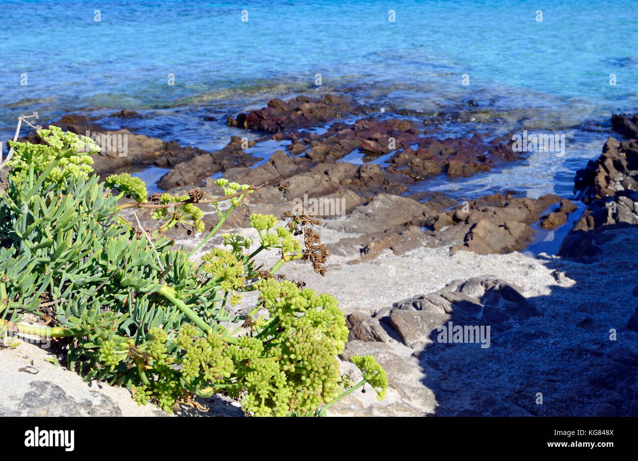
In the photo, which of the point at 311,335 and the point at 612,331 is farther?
the point at 612,331

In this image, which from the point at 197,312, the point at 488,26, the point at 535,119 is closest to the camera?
the point at 197,312

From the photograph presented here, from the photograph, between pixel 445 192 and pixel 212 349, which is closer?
pixel 212 349

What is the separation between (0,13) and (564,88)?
47.0 metres

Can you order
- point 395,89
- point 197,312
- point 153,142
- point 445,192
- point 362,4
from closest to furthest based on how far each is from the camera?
point 197,312, point 445,192, point 153,142, point 395,89, point 362,4

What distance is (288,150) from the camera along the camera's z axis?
16547 millimetres

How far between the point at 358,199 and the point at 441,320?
5.45 m

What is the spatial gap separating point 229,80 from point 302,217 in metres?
26.6

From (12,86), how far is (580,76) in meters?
27.4

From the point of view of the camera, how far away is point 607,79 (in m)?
27.9

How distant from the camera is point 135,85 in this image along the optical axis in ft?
87.6

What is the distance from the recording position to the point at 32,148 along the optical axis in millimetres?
2652

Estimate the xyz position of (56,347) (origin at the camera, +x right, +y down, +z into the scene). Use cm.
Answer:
(-121, 54, 262)

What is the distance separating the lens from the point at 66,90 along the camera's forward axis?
25250mm

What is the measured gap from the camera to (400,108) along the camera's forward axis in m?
22.0

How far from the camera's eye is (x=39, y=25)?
44906 mm

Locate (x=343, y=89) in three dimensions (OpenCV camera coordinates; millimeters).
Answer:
(1109, -6293, 25391)

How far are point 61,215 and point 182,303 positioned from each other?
612mm

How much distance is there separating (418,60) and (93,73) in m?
17.8

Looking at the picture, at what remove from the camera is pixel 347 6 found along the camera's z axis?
59.1m

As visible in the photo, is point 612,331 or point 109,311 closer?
point 109,311

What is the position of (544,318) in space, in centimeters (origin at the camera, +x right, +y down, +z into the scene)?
(293, 114, 738)

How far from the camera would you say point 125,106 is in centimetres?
2297
